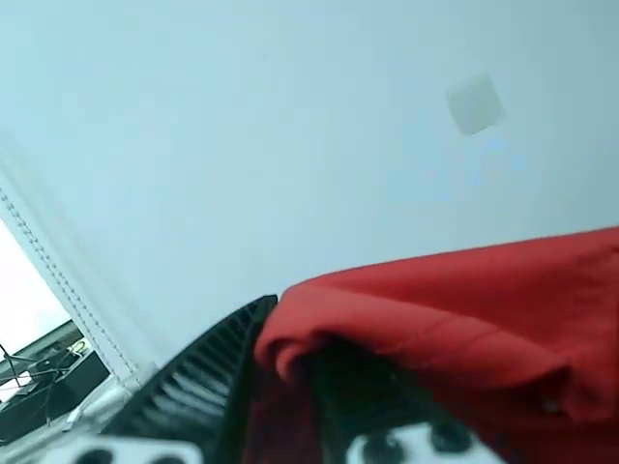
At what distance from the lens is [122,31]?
1.905 ft

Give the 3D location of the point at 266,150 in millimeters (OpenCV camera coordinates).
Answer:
(-57, -113, 599)

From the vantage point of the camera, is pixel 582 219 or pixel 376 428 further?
pixel 582 219

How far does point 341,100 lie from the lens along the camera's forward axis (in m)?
0.584

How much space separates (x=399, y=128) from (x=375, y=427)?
54.3cm

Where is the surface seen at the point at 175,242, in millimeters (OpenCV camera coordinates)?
(-189, 13, 625)

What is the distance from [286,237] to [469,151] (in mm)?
274

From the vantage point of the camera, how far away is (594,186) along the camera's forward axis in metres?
0.576

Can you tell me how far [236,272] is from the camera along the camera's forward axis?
628 mm

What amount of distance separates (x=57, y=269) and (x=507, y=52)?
68.7cm

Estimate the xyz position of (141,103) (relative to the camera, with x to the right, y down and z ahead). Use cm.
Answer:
(-22.6, -17.6, 59.6)

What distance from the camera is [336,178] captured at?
601 millimetres

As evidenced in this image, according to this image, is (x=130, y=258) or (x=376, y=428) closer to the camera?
(x=376, y=428)

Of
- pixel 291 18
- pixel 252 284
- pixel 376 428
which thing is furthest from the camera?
pixel 252 284

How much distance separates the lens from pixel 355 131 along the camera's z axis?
59.0 cm

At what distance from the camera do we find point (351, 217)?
60.9 cm

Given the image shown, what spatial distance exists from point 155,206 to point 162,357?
0.226 metres

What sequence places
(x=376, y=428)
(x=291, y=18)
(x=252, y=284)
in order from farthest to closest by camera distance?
(x=252, y=284) > (x=291, y=18) > (x=376, y=428)

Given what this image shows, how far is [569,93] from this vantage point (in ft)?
1.829

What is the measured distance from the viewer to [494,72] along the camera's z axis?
1.859 ft

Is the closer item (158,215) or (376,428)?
(376,428)

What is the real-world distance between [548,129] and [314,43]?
0.324m

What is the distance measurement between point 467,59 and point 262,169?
0.304 metres
